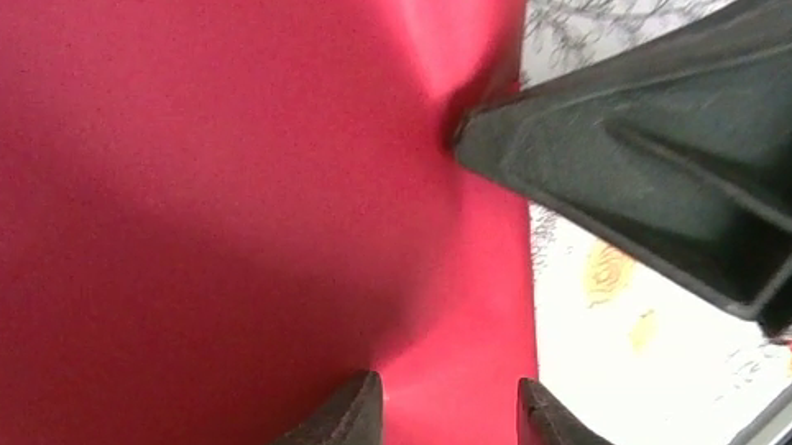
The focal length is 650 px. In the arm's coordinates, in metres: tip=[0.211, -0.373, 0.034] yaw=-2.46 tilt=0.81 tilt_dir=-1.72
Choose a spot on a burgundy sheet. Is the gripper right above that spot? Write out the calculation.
Burgundy sheet: pixel (202, 211)
Spot straight below the gripper: (413, 366)
Error right in the image ~ -0.046 m
Error up in the image ~ 0.045 m
Image right, in the arm's axes = (cos(yaw), sin(yaw)) = (cos(-2.46), sin(-2.46)) = (-0.777, -0.630)
Image up, in the arm's axes = (-sin(yaw), cos(yaw)) = (0.630, -0.777)
Move = error right * image right + error up * image up = -0.046 * (-0.777, -0.630) + 0.045 * (0.630, -0.777) = (0.064, -0.006) m
Target = tip + move = (0.211, -0.373) + (0.064, -0.006) = (0.275, -0.379) m
Length of the move = sqrt(0.064**2 + (-0.006)**2) = 0.064 m
Lined up (within 0.02 m)? 0.064 >= 0.02, so no
